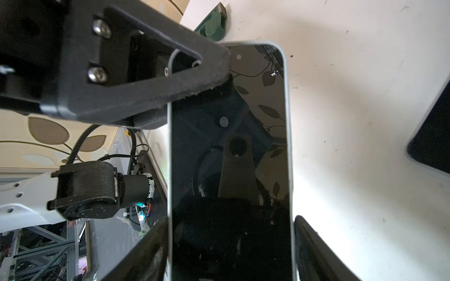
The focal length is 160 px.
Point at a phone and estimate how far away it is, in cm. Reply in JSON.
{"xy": [230, 194], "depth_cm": 9.0}
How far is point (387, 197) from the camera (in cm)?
14.2
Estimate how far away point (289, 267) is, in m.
0.087
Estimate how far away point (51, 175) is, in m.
0.238
